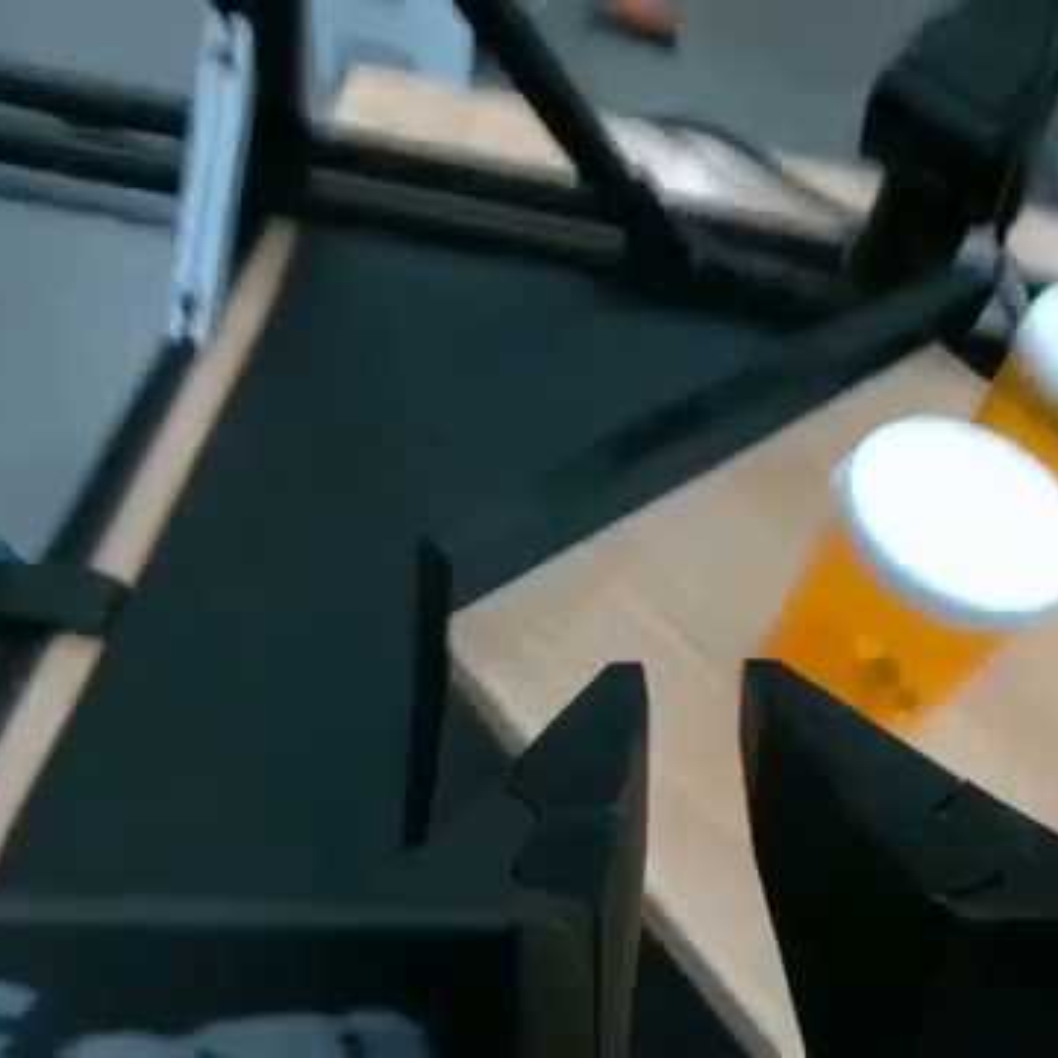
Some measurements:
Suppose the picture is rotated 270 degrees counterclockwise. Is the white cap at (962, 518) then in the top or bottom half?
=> bottom
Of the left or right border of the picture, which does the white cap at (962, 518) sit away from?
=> left
